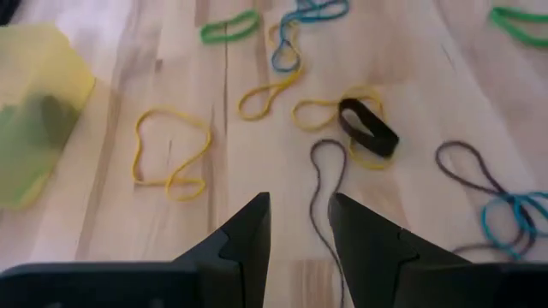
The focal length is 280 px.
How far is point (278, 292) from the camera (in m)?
0.186
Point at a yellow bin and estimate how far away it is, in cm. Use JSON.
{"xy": [46, 76], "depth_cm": 26.6}
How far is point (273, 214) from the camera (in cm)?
21.2
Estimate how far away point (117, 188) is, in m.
0.249
